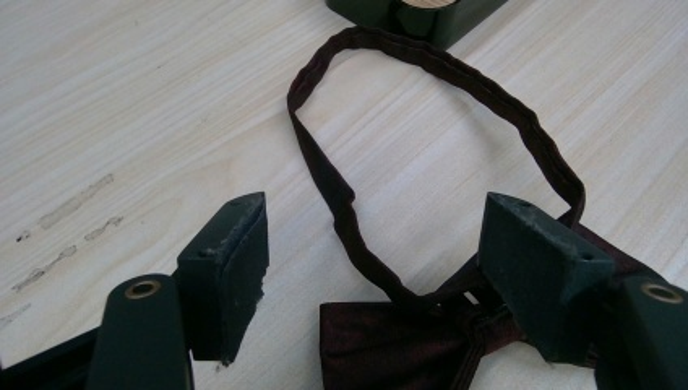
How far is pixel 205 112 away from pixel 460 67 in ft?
0.454

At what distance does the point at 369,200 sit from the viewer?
160mm

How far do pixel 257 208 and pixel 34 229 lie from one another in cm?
14.6

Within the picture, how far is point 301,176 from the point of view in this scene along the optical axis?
16.9cm

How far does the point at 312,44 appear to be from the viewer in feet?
0.698

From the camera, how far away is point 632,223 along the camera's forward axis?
0.481 ft

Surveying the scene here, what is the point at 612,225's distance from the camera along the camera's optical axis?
0.481 feet

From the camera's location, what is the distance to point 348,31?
0.657ft

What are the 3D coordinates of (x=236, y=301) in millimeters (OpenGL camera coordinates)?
(-24, -23, -76)

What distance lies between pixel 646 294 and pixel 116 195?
19.9 cm

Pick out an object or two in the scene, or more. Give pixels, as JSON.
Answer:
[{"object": "bow tie", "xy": [406, 345]}]

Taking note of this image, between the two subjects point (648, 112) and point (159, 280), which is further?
point (648, 112)

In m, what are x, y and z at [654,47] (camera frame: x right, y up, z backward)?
(0.169, 0.080, -0.191)

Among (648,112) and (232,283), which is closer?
(232,283)

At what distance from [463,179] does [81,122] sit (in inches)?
8.20

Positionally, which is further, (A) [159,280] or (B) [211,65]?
(B) [211,65]

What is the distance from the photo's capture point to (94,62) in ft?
0.722

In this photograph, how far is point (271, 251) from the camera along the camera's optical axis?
0.152 m
